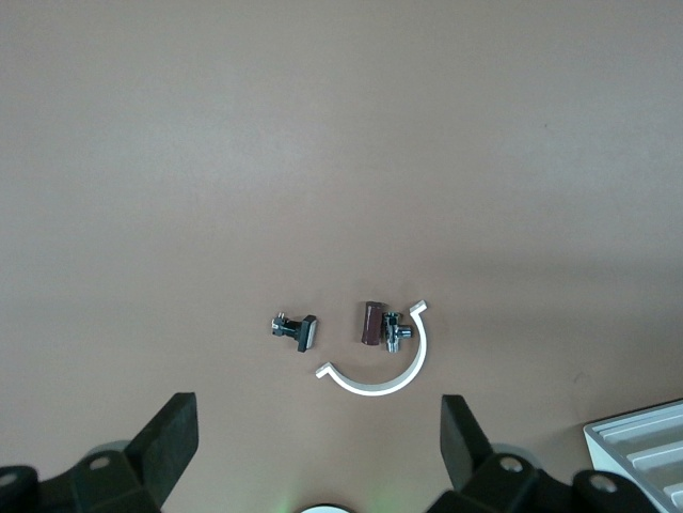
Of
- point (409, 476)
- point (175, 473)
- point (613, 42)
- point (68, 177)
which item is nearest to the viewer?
point (175, 473)

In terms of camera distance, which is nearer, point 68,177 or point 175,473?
point 175,473

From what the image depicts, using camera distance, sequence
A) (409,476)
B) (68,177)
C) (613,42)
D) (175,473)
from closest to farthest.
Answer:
(175,473)
(613,42)
(68,177)
(409,476)

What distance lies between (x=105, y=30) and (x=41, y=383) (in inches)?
21.99

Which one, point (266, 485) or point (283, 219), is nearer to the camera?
point (283, 219)

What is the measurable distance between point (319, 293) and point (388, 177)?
0.201 m

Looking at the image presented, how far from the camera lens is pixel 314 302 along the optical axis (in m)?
0.635

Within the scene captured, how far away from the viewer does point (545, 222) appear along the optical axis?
0.603m

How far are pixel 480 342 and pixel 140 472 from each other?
23.16 inches

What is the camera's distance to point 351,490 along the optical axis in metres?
0.682

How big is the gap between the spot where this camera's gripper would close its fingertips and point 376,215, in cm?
46.8

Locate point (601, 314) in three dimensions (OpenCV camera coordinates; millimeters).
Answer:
(388, 81, 621)

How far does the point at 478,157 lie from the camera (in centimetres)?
59.2

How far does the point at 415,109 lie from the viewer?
0.585m

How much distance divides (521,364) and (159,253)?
58.4cm

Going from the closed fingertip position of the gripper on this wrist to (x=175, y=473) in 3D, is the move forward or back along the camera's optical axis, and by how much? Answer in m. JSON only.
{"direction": "back", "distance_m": 0.033}

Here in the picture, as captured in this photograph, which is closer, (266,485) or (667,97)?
(667,97)

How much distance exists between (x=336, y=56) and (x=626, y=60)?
0.400 meters

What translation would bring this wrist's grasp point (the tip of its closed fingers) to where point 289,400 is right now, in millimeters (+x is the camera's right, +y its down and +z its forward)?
(-78, 160, 497)

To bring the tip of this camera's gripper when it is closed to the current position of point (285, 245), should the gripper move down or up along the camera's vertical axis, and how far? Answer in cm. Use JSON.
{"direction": "up", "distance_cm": 8.6}

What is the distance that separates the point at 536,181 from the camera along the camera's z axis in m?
0.594

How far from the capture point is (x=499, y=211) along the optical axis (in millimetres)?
603

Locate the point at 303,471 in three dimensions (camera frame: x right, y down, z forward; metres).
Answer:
(-0.068, 0.348, 0.680)

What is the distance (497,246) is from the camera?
0.611 meters

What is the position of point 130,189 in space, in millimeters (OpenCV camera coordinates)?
(-322, -107, 619)

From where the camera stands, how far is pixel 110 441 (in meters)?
0.685

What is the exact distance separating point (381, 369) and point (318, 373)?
0.323 feet
